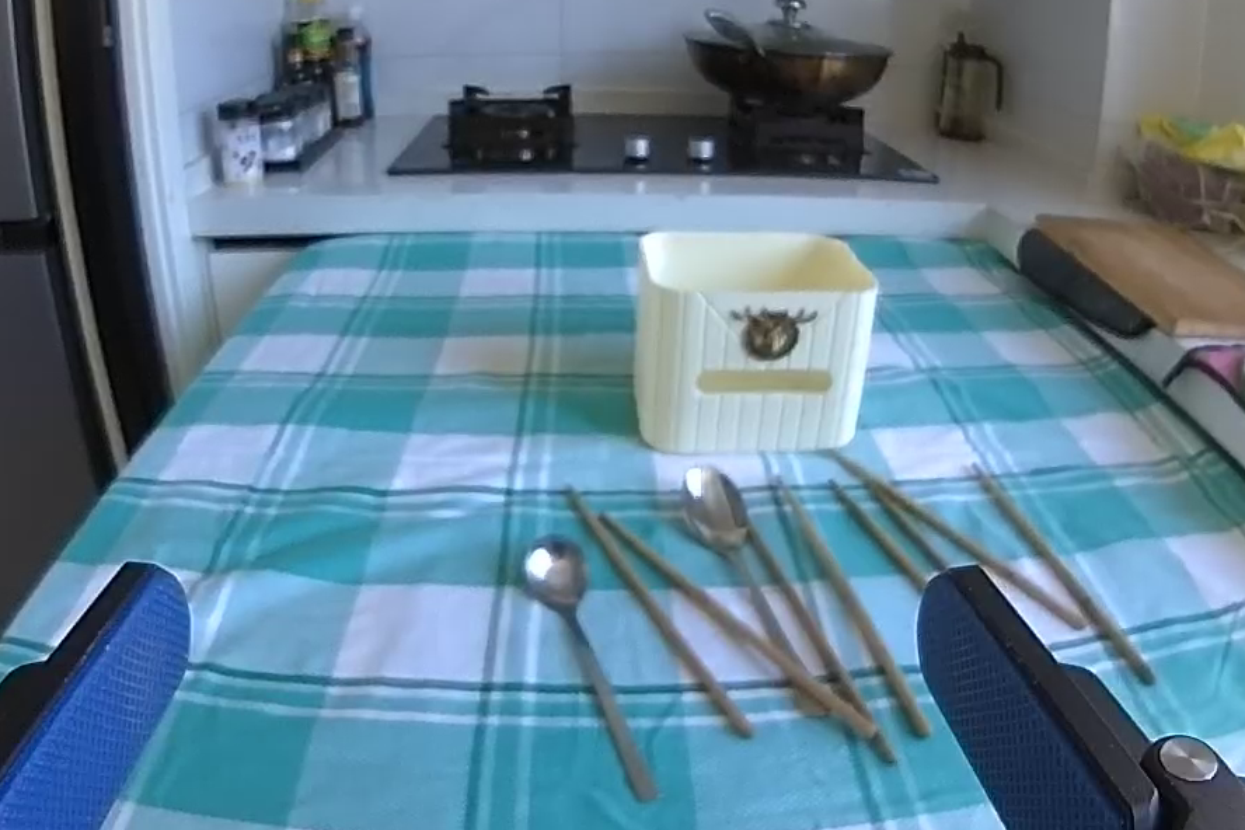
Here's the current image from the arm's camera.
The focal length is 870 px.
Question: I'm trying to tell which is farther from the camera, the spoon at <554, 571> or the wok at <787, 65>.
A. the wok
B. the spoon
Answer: A. the wok

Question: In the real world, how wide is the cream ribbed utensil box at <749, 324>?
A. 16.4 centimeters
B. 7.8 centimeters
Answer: A. 16.4 centimeters

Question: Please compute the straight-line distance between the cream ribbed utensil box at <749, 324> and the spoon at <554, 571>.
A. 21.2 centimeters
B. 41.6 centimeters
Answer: A. 21.2 centimeters

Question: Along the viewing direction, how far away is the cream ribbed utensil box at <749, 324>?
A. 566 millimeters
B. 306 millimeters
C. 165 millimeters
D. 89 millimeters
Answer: A. 566 millimeters

